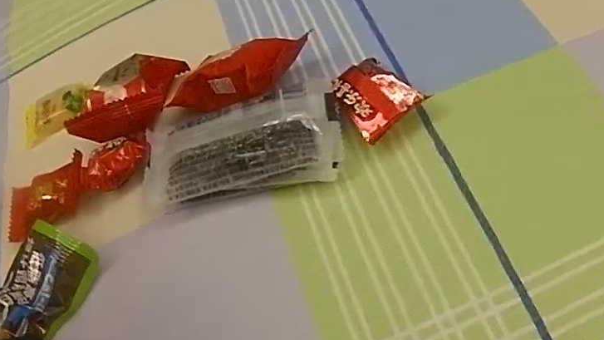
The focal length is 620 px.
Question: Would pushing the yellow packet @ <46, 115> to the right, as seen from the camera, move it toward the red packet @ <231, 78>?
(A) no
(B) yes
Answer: (B)

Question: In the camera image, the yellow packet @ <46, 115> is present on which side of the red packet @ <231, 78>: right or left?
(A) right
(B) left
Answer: (B)

